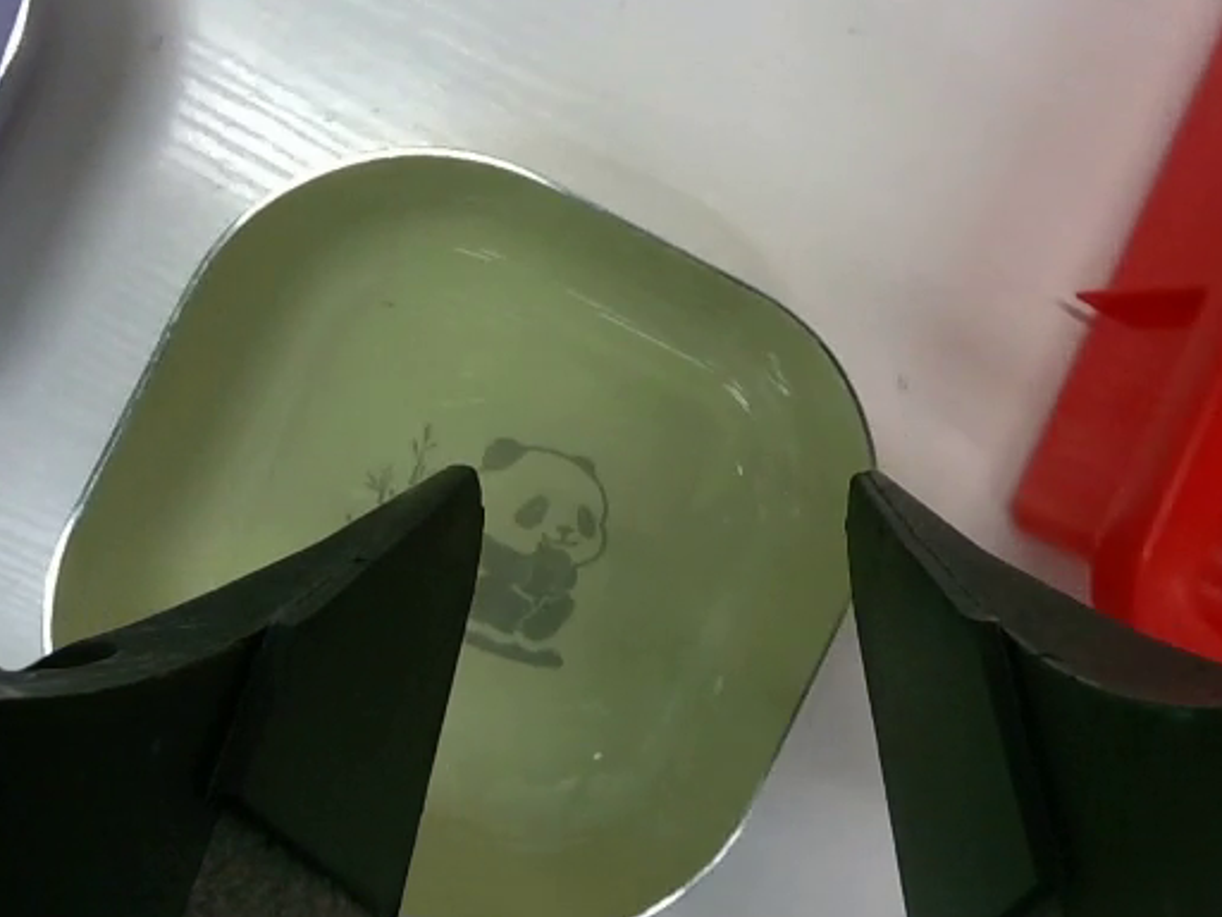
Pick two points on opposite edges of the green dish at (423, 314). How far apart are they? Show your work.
Physical size ≈ 14.7 cm
Opposite edges: (141, 386), (792, 712)
Size in pixels = √((792 - 141)² + (712 - 386)²) = 728 px
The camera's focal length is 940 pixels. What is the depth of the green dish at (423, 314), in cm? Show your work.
Depth = focal length × physical size / size in pixels = 940 × 14.7 / 728 = 19.0 cm
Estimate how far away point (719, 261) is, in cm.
22.2
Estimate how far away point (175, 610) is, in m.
0.09
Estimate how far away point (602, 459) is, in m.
0.21
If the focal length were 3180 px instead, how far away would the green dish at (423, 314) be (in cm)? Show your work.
Depth = focal length × physical size / size in pixels = 3180 × 14.7 / 728 = 64.2 cm
